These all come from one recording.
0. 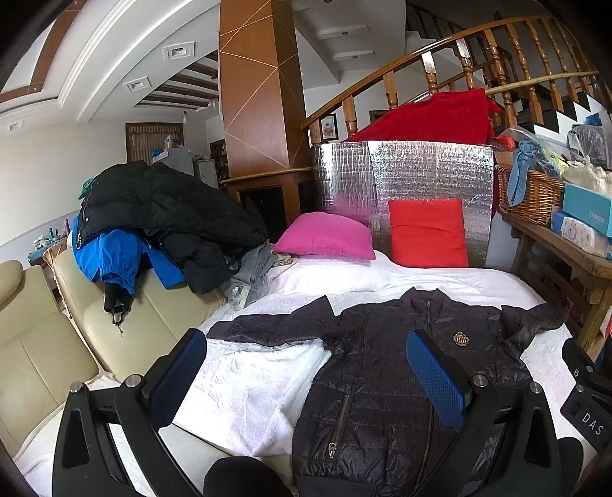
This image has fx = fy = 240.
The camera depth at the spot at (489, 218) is 977 mm.
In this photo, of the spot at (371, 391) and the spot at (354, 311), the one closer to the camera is the spot at (371, 391).
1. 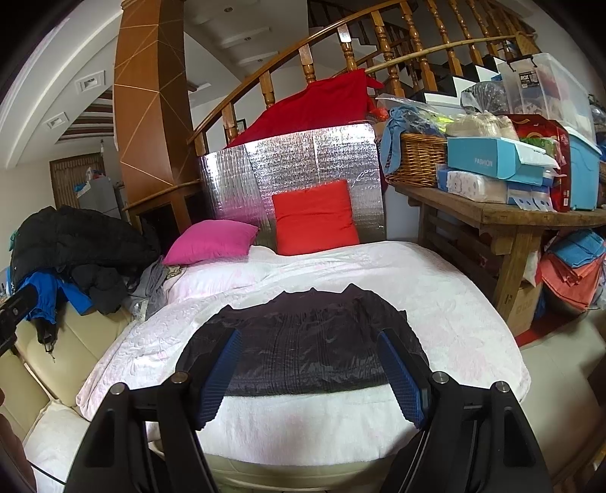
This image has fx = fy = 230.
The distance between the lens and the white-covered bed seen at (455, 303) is 551 mm.
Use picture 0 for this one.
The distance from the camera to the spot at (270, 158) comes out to 1112 mm.
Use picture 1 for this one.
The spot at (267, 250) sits 1065 mm from the camera.
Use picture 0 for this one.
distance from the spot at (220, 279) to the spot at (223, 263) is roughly 58 mm
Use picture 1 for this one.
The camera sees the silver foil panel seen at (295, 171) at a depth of 1206 mm.
